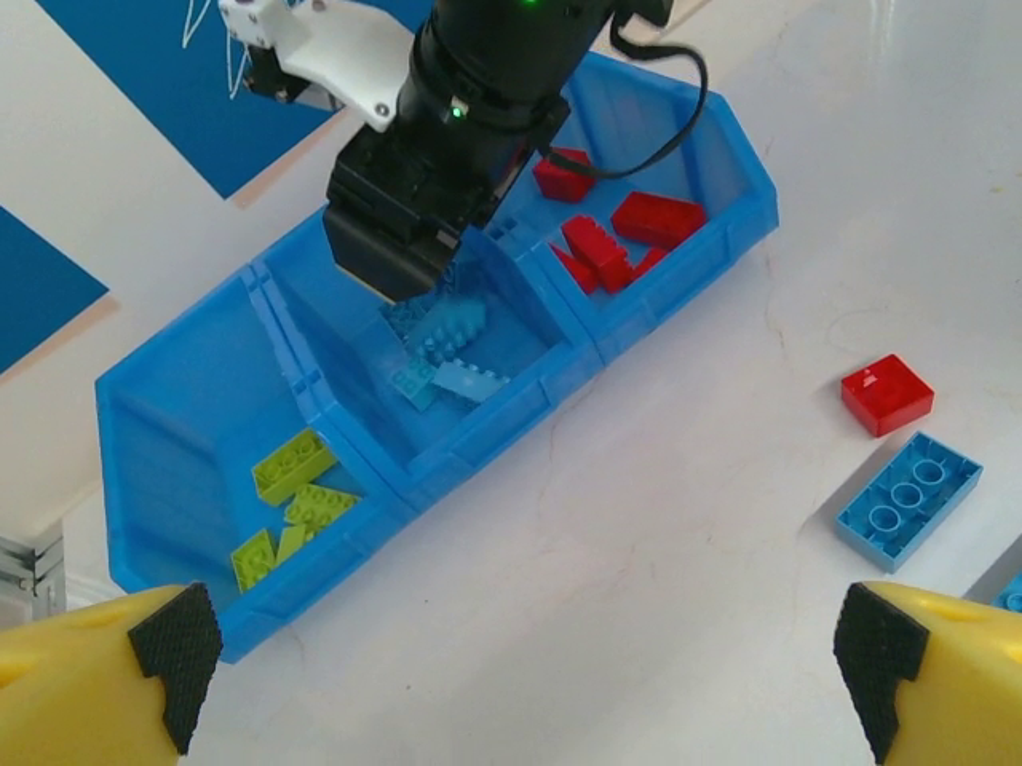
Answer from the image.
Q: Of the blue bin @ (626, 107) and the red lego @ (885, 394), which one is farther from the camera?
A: The blue bin
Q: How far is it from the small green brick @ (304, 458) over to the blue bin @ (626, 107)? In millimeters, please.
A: 356 mm
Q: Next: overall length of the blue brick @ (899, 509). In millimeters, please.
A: 67 mm
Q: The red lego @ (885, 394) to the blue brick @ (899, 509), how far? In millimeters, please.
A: 63 mm
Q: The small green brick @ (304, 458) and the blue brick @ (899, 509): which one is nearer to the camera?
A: The blue brick
